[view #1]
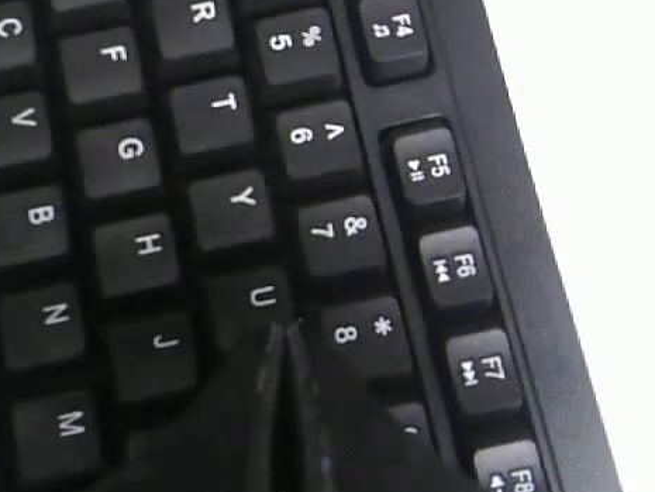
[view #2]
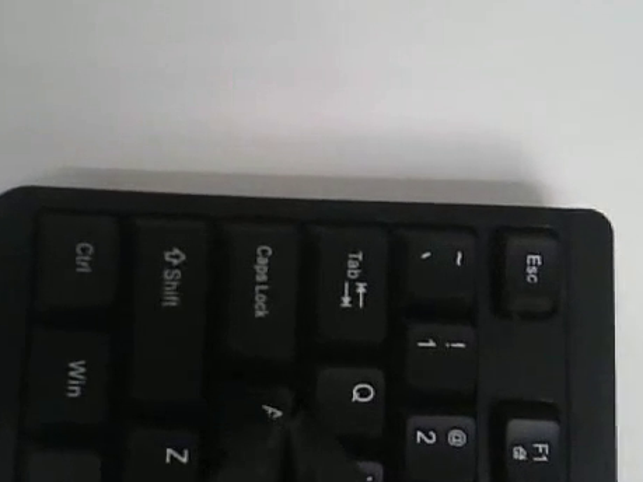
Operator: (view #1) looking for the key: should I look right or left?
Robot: Left.
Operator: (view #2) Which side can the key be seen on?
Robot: Left.
